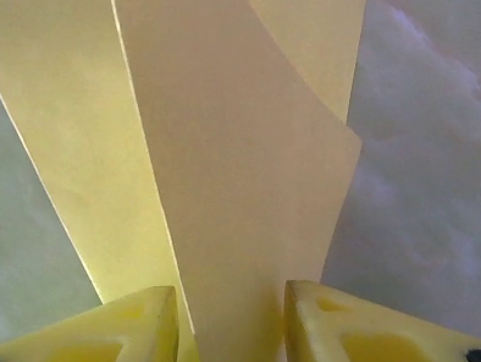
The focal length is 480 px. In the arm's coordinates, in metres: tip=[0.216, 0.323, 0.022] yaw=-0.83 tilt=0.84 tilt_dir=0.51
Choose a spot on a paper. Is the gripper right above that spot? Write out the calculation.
Paper: pixel (195, 166)
Where the gripper would land: (230, 306)
Error right in the image ~ -0.007 m
Error up in the image ~ 0.027 m
Image right, in the arm's axes = (cos(yaw), sin(yaw)) = (cos(-0.83), sin(-0.83)) = (0.675, -0.738)
Image up, in the arm's axes = (-sin(yaw), cos(yaw)) = (0.738, 0.675)
Move = error right * image right + error up * image up = -0.007 * (0.675, -0.738) + 0.027 * (0.738, 0.675) = (0.015, 0.023) m
New position = tip + move = (0.216, 0.323) + (0.015, 0.023) = (0.231, 0.346) m
Distance to move = sqrt(0.015**2 + 0.023**2) = 0.027 m
Lined up (within 0.02 m)? 0.027 >= 0.02, so no
